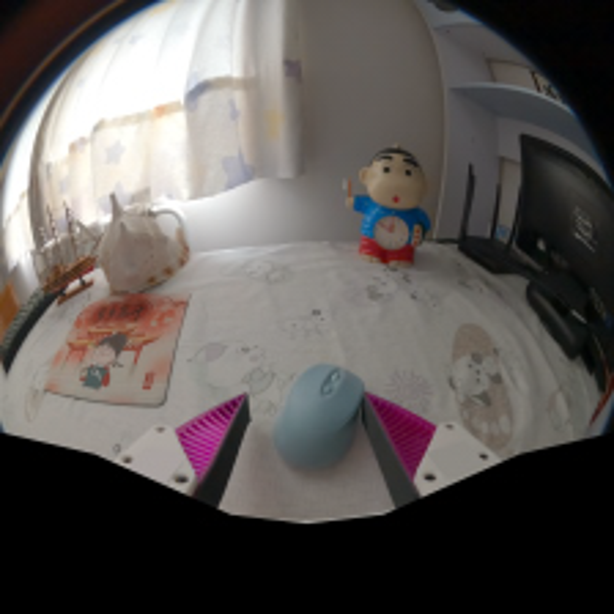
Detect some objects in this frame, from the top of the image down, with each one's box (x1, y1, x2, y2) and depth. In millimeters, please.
cartoon boy figurine clock: [345, 145, 430, 266]; 377 mm
black wireless router: [458, 164, 521, 274]; 437 mm
white teapot-shaped cover: [99, 195, 189, 293]; 315 mm

